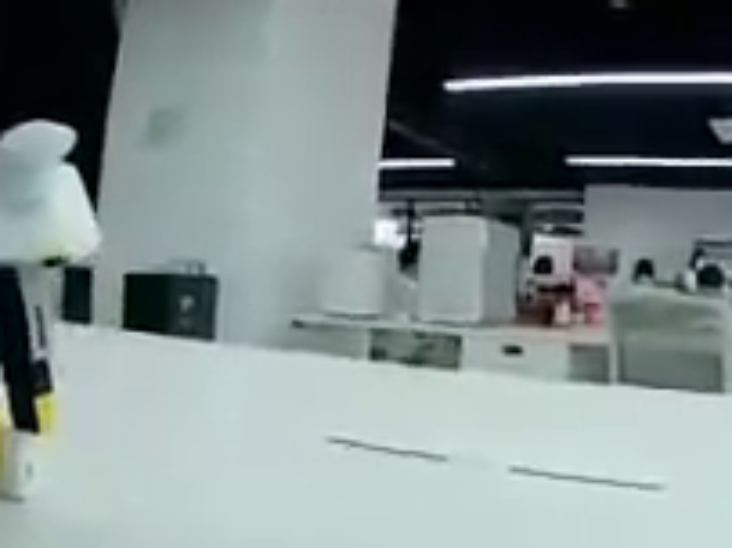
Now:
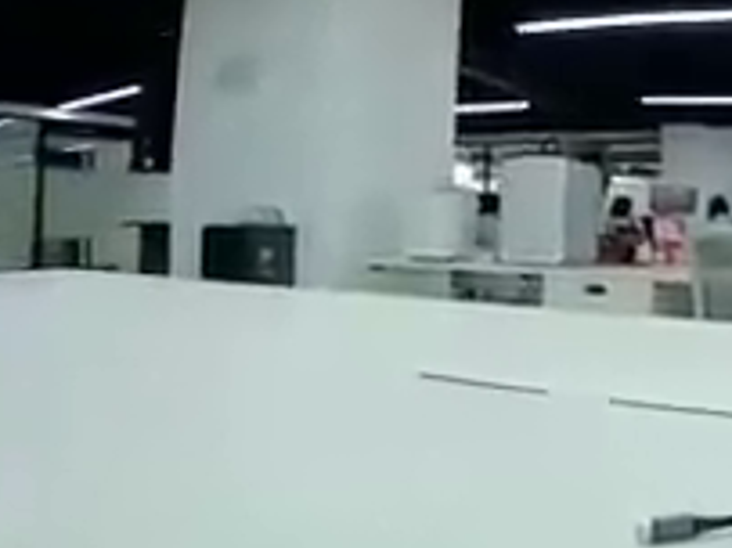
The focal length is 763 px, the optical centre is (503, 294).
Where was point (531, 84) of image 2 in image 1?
[458, 142]
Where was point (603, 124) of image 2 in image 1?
[528, 183]
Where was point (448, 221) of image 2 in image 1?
[369, 278]
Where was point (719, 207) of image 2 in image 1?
[643, 268]
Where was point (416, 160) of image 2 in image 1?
[339, 215]
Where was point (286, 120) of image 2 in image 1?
[213, 170]
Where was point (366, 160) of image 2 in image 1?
[290, 213]
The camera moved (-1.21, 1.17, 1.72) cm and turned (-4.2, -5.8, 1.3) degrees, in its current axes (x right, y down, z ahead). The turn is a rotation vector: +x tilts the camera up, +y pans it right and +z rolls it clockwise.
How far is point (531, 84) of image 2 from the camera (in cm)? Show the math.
Match in image 1: (458, 142)
Lens distortion: small
Without the rotation = (458, 142) rotated by (4.2, 5.8, -1.3) degrees = (531, 83)
Parallax in y = 83 - 84 = -1 px, too small to triangulate
Depth ≈ 568.0 cm
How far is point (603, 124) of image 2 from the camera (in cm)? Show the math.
Match in image 1: (528, 183)
Lens distortion: small
Without the rotation = (528, 183) rotated by (4.2, 5.8, -1.3) degrees = (604, 122)
Parallax in y = 122 - 124 = -2 px, too small to triangulate
Depth ≈ 545.4 cm
